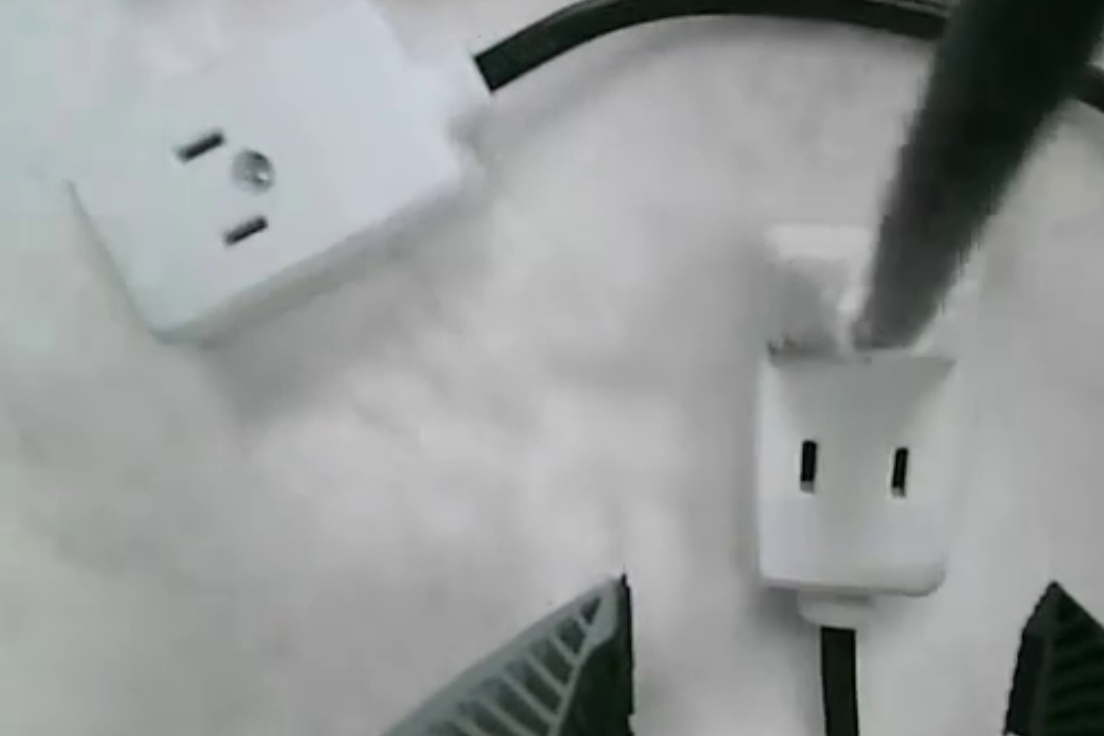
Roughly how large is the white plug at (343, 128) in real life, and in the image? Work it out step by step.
Actual span ≈ 5.7 cm
Edge pixels: (106, 250), (471, 63)
Span in pixels = √((471 - 106)² + (250 - 63)²) = 410 px
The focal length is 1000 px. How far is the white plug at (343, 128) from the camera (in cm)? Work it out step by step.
Distance from the camera = focal length × actual span / span in pixels = 1000 × 5.7 / 410 = 13.9 cm
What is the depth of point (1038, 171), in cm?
14.2
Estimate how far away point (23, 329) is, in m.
0.17
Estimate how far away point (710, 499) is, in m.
0.16
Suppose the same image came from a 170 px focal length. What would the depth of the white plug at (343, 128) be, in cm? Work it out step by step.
Distance from the camera = focal length × actual span / span in pixels = 170 × 5.7 / 410 = 2.4 cm
